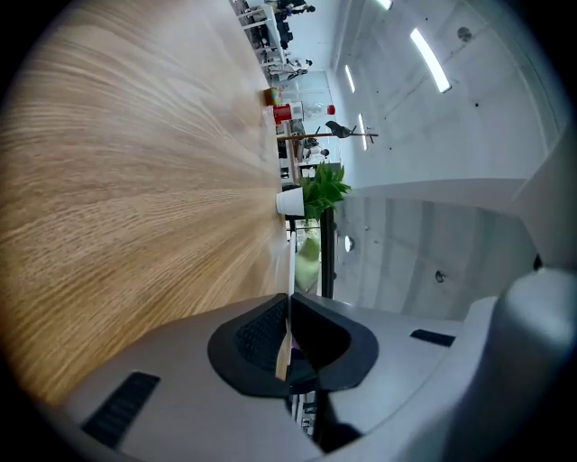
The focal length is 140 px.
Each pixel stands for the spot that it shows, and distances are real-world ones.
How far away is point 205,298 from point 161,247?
0.213 ft

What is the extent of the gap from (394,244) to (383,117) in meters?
3.765

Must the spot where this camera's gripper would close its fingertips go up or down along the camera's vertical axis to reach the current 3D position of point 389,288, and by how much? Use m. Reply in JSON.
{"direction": "down", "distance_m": 1.789}

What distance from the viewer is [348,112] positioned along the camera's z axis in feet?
12.161

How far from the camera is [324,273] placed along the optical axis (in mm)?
814

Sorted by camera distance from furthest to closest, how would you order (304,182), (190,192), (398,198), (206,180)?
(398,198), (304,182), (206,180), (190,192)

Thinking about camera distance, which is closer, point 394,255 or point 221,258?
point 221,258

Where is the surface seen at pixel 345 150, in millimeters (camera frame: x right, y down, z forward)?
(2086, -2777, 4276)

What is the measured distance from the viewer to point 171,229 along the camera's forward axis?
0.277 feet

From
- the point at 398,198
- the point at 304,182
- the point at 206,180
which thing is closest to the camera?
the point at 206,180

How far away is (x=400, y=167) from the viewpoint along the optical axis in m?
2.798

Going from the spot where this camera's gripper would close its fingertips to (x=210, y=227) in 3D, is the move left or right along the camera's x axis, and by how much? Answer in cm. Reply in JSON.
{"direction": "left", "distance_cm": 8.8}

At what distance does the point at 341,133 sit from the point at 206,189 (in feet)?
4.647

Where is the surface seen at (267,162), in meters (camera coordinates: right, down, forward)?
(-0.059, -0.190, 0.373)

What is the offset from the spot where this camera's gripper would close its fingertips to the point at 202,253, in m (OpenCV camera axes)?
(-0.088, -0.029, 0.006)

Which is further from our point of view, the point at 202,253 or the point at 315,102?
the point at 315,102

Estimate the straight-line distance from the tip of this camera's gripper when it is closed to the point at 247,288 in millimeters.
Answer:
123

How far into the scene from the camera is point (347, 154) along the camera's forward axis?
4.328m

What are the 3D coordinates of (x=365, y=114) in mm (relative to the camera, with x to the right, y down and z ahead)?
(2786, -4058, 3614)

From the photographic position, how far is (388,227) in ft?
11.474

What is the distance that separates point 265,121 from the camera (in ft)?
1.145

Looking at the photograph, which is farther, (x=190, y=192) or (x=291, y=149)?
(x=291, y=149)

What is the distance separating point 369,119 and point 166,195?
229.76 inches

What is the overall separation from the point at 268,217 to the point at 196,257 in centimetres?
25.3

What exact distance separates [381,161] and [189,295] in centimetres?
505.5

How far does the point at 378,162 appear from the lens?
12.198 ft

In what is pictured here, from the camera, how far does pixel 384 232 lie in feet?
12.120
